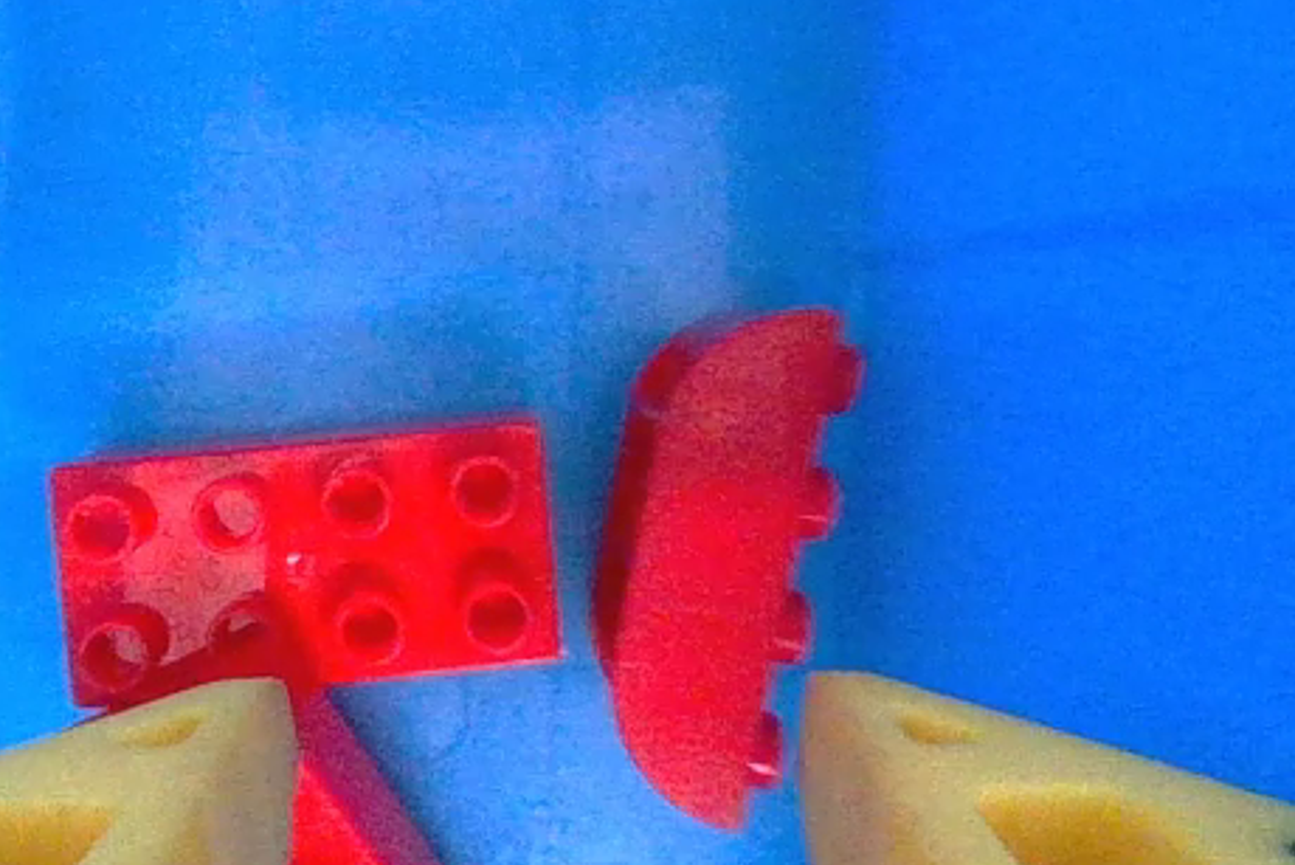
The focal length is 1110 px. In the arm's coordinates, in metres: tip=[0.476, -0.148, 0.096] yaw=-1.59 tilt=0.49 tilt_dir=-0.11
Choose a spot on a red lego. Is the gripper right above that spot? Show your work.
Red lego: pixel (722, 491)
Spot straight below the gripper: (523, 613)
Gap right in the image ≈ 0.023 m
Gap up in the image ≈ 0.016 m
Image right, in the arm's axes = (cos(yaw), sin(yaw)) = (cos(-1.59), sin(-1.59)) = (-0.019, -1.000)
Image up, in the arm's axes = (-sin(yaw), cos(yaw)) = (1.000, -0.019)
Move = gap right × image right + gap up × image up = 0.023 × (-0.019, -1.000) + 0.016 × (1.000, -0.019) = (0.016, -0.023) m
Goal = tip + move = (0.476, -0.148) + (0.016, -0.023) = (0.492, -0.171) m
Length of the move = √(0.016² + (-0.023)²) = 0.028 m
Lined up (within 0.02 m)? 0.028 ≥ 0.02, so no
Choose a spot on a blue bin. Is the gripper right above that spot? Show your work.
Blue bin: pixel (164, 46)
Spot straight below the gripper: (523, 613)
Gap right in the image ≈ -0.052 m
Gap up in the image ≈ 0.078 m
Image right, in the arm's axes = (cos(yaw), sin(yaw)) = (cos(-1.59), sin(-1.59)) = (-0.019, -1.000)
Image up, in the arm's axes = (-sin(yaw), cos(yaw)) = (1.000, -0.019)
Move = gap right × image right + gap up × image up = -0.052 × (-0.019, -1.000) + 0.078 × (1.000, -0.019) = (0.079, 0.051) m
Goal = tip + move = (0.476, -0.148) + (0.079, 0.051) = (0.555, -0.097) m
Length of the move = √(0.079² + 0.051²) = 0.094 m
Lined up (within 0.02 m)? 0.094 ≥ 0.02, so no
